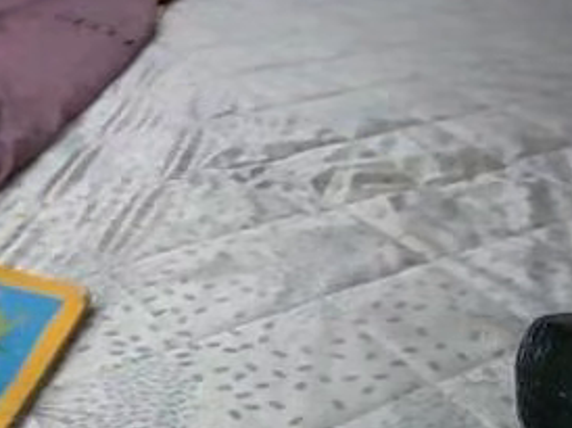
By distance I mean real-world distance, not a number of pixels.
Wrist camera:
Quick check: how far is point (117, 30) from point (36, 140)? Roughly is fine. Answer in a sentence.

The vector from point (117, 30) to point (36, 140) has a length of 283mm.

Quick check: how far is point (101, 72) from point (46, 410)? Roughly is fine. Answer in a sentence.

The vector from point (101, 72) to point (46, 410) has a length of 476mm.

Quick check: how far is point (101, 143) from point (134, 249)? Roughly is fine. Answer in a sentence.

The vector from point (101, 143) to point (134, 249) has a length of 179mm.

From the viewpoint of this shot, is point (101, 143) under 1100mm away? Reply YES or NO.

YES

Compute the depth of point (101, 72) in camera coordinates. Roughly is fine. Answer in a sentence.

The picture puts point (101, 72) at a depth of 828mm.

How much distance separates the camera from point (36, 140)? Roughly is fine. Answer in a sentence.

Point (36, 140) sits 674mm from the camera.

